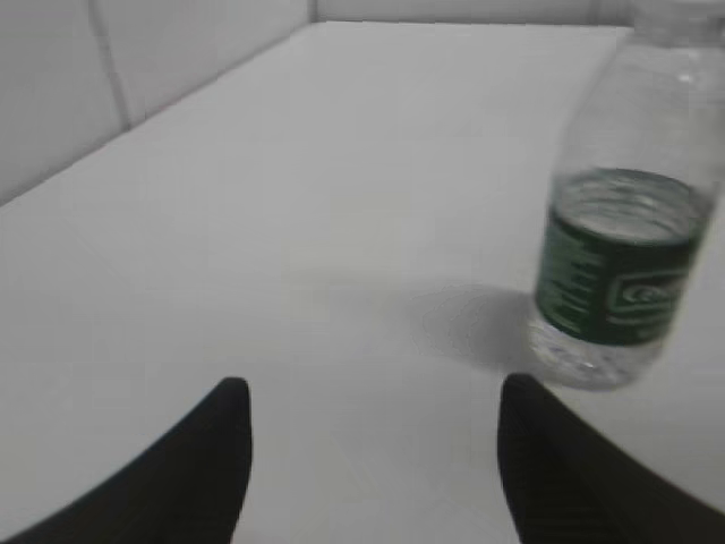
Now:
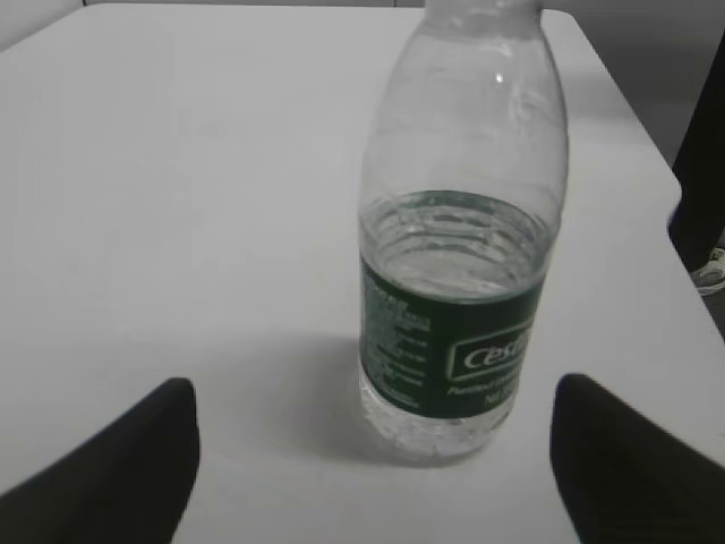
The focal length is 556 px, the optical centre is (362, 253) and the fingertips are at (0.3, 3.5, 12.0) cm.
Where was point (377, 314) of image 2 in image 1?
[558, 254]
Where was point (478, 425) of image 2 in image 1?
[628, 357]
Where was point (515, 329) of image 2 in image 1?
[673, 273]
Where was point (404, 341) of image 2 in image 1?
[577, 275]
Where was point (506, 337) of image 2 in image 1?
[665, 279]
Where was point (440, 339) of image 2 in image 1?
[607, 273]
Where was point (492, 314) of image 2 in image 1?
[655, 257]
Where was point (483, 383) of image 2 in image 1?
[637, 318]
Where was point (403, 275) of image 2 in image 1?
[585, 223]
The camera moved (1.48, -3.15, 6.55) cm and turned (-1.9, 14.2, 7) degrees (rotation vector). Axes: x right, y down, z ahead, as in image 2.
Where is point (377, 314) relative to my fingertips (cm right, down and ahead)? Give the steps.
Match in image 1: (558, 254)
Lens distortion: small
With the camera's turn undone = (558, 254) rotated by (1.9, -14.2, -7) degrees = (411, 221)
Disparity in y = 221 - 314 = -93 px
Pixels from centre = 221 - 253 = -32 px
Depth = (focal length * move down - pixels from centre * move ahead) / disparity = (556 * (-3.15) - (-32) * 6.55) / (-93) = (-1751.4 - (-209.6)) / (-93) = -1541.8 / (-93) = 16.6 cm
Right of the camera = (x - centre x) * depth / focal length = (377 - 362) * 16.6 / 556 = 0.4 cm
Down from the camera = (y - centre y) * depth / focal length = (314 - 253) * 16.6 / 556 = 1.8 cm
From the fingertips = (right, down, depth) - fingertips = (0.4, 1.8, 16.6) - (0.3, 3.5, 12.0) = (0.1, -1.7, 4.6) cm
Between the fingers? no
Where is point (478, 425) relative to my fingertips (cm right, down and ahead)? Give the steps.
Match in image 1: (628, 357)
Lens distortion: small
With the camera's turn undone = (628, 357) rotated by (1.9, -14.2, -7) degrees = (482, 308)
Disparity in y = 308 - 425 = -117 px
Pixels from centre = 308 - 253 = 55 px
Depth = (focal length * move down - pixels from centre * move ahead) / disparity = (556 * (-3.15) - 55 * 6.55) / (-117) = (-1751.4 - 360.25) / (-117) = -2111.65 / (-117) = 18.0 cm
Right of the camera = (x - centre x) * depth / focal length = (478 - 362) * 18.0 / 556 = 3.8 cm
Down from the camera = (y - centre y) * depth / focal length = (425 - 253) * 18.0 / 556 = 5.6 cm
From the fingertips = (right, down, depth) - fingertips = (3.8, 5.6, 18.0) - (0.3, 3.5, 12.0) = (3.5, 2.1, 6.0) cm
Between the fingers? no
